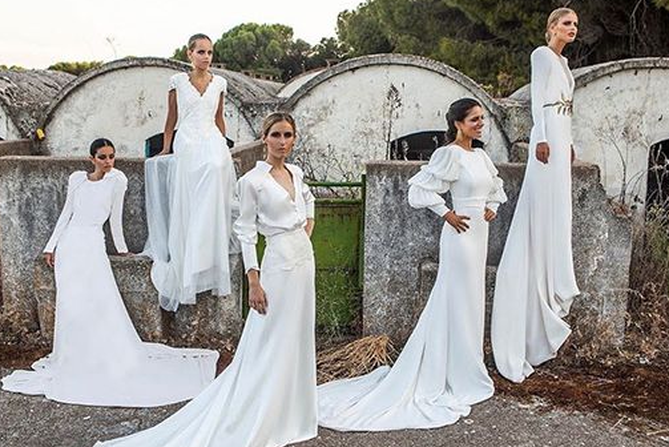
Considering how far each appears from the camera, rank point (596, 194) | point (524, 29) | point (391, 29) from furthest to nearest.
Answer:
1. point (391, 29)
2. point (524, 29)
3. point (596, 194)

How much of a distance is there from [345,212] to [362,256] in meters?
0.40

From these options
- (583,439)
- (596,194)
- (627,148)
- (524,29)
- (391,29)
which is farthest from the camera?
(391,29)

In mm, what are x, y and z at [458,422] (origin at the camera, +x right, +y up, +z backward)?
(793, -1277, -4670)

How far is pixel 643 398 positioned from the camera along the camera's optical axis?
5.07 m

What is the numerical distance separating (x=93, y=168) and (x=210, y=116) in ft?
3.57

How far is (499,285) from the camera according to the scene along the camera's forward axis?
5.47m

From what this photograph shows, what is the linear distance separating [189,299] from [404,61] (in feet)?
15.9

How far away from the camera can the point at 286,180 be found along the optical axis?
13.5ft

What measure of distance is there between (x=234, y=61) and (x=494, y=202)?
30.8 meters

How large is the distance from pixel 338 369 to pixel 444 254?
1.23m

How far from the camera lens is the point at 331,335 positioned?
6.13m

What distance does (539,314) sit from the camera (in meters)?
5.55

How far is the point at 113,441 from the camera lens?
4.22 metres

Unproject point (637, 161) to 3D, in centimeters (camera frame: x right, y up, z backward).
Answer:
(375, 77, -906)

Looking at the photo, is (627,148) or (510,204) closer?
(510,204)

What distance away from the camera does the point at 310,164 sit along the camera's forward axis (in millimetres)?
9378

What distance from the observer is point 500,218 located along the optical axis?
5861 mm

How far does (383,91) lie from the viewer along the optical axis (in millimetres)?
9254

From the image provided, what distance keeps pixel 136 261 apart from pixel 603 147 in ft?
20.0

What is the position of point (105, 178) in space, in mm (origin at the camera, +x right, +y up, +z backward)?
(-1712, 333, -5302)

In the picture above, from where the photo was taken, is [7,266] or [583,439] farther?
[7,266]

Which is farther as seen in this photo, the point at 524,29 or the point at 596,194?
the point at 524,29
